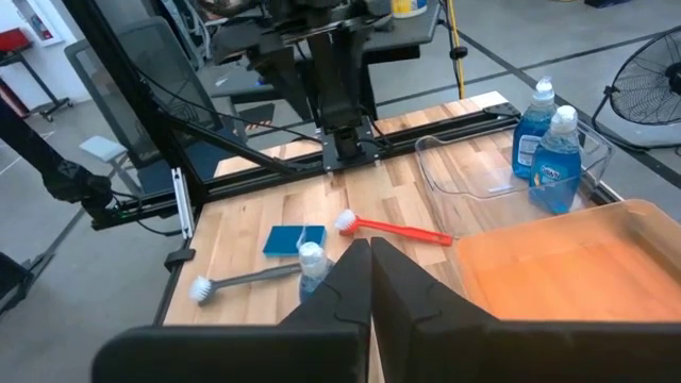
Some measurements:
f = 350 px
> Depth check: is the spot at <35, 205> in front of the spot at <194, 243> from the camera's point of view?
no
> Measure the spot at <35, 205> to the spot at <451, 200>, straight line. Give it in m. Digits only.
3.62
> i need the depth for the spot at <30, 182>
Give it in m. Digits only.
3.35
